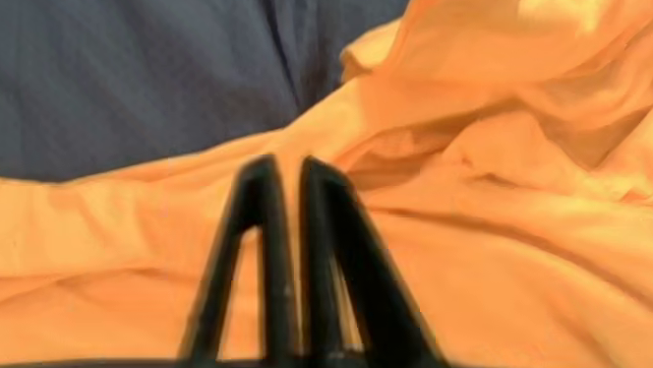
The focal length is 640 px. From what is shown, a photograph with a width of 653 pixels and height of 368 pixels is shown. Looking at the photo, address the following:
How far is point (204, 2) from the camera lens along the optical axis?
0.35 metres

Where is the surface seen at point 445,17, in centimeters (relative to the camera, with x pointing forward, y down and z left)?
(25.4, -6.4, -4.4)

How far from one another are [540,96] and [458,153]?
52 mm

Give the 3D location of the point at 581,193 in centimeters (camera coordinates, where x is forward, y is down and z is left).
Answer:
(30.1, 0.4, -11.2)

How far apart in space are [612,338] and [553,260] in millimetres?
44

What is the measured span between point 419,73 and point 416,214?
0.07m

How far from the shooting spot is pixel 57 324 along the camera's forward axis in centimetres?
32.5

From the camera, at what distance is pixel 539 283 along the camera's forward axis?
0.29 metres

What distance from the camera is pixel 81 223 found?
0.32 meters

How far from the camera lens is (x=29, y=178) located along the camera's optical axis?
13.70 inches

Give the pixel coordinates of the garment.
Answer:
[536,232]

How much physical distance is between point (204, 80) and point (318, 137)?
0.10 m

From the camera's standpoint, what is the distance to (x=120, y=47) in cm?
35.4

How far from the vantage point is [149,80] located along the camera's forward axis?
1.148ft

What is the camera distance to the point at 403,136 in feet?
1.02
